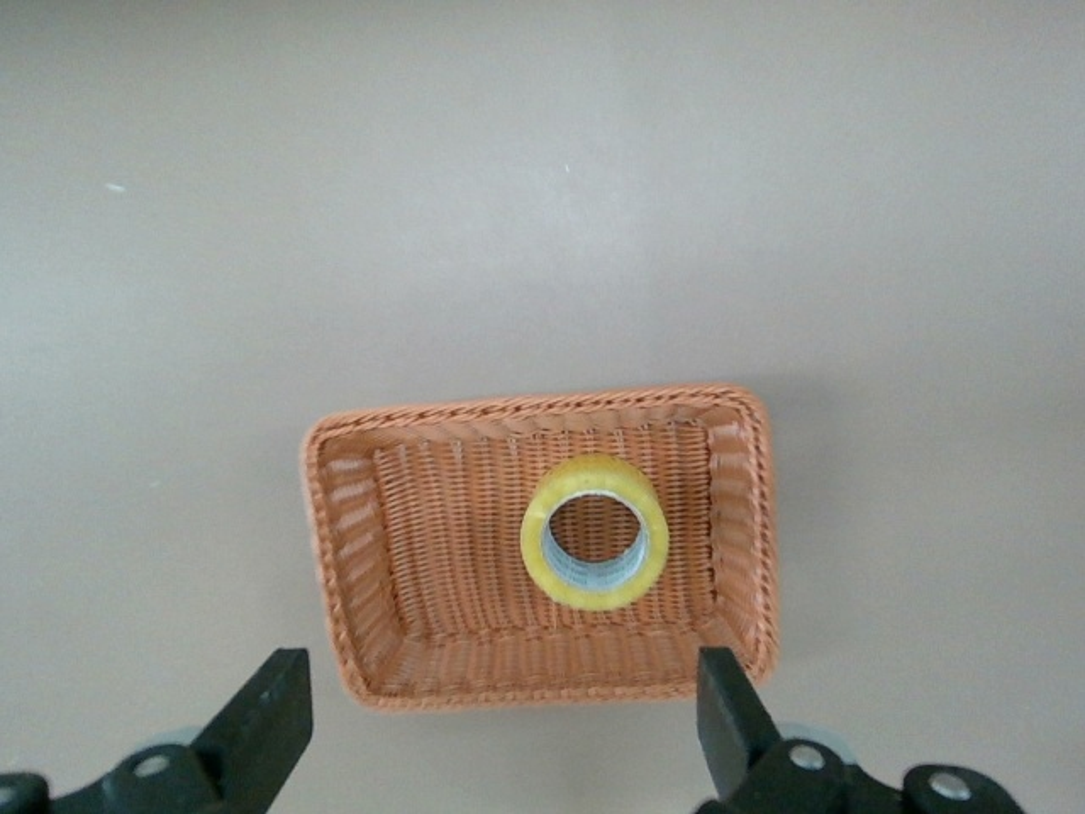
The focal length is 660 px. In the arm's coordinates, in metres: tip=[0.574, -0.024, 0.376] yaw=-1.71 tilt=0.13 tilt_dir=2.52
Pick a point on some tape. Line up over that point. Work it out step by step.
Tape: at (578, 584)
Going straight down, the gripper lands at: (559, 412)
Error right in the image ≈ 0.013 m
Error up in the image ≈ -0.137 m
Image right, in the arm's axes = (cos(yaw), sin(yaw)) = (cos(-1.71), sin(-1.71)) = (-0.139, -0.990)
Image up, in the arm's axes = (-sin(yaw), cos(yaw)) = (0.990, -0.139)
Move = error right × image right + error up × image up = 0.013 × (-0.139, -0.990) + (-0.137) × (0.990, -0.139) = (-0.137, 0.006) m
New position = tip + move = (0.574, -0.024) + (-0.137, 0.006) = (0.437, -0.018) m
Distance to move = √((-0.137)² + 0.006²) = 0.137 m
Lined up before the move (within 0.02 m)? 0.137 ≥ 0.02, so no
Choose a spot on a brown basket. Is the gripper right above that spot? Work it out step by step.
Brown basket: at (419, 490)
Going straight down, the gripper lands at: (559, 412)
Error right in the image ≈ -0.120 m
Error up in the image ≈ -0.076 m
Image right, in the arm's axes = (cos(yaw), sin(yaw)) = (cos(-1.71), sin(-1.71)) = (-0.139, -0.990)
Image up, in the arm's axes = (-sin(yaw), cos(yaw)) = (0.990, -0.139)
Move = error right × image right + error up × image up = -0.120 × (-0.139, -0.990) + (-0.076) × (0.990, -0.139) = (-0.059, 0.129) m
New position = tip + move = (0.574, -0.024) + (-0.059, 0.129) = (0.515, 0.105) m
Distance to move = √((-0.059)² + 0.129²) = 0.142 m
Lined up (within 0.02 m)? 0.142 ≥ 0.02, so no
